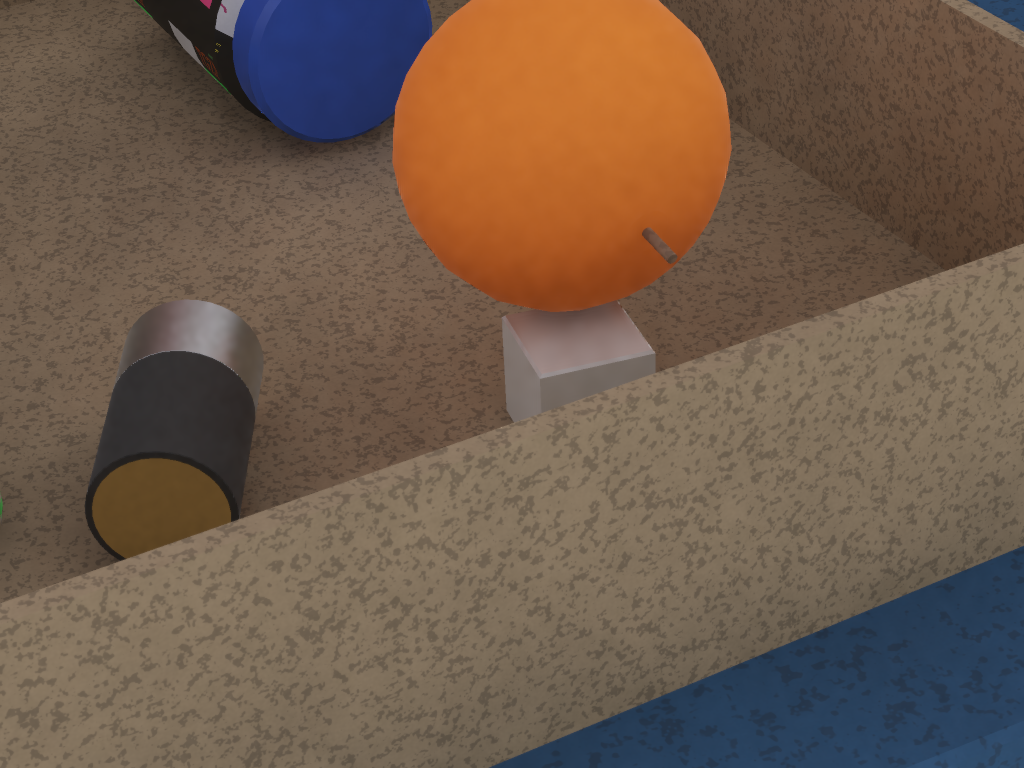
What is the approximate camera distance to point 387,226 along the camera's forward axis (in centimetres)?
62.1

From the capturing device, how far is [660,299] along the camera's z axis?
0.584 meters

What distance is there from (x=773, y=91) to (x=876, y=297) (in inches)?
7.99

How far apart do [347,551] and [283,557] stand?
0.49 inches

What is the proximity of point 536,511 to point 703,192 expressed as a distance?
0.112 metres

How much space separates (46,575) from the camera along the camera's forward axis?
501 mm

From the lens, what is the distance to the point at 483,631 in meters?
0.430

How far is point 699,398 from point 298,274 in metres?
0.199

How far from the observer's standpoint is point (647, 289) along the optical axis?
58.9cm

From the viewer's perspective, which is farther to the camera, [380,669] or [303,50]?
[303,50]

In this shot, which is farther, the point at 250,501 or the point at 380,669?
the point at 250,501

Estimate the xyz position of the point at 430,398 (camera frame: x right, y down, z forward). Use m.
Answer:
(-0.020, 0.004, 0.552)

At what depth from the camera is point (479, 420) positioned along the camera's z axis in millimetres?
543

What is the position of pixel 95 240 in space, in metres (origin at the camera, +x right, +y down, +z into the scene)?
(-0.113, -0.039, 0.622)

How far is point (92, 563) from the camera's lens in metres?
0.504

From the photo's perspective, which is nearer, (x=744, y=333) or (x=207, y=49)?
(x=744, y=333)

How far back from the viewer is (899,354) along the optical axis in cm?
45.0

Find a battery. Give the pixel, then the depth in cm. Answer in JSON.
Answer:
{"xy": [176, 429], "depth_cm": 48.8}
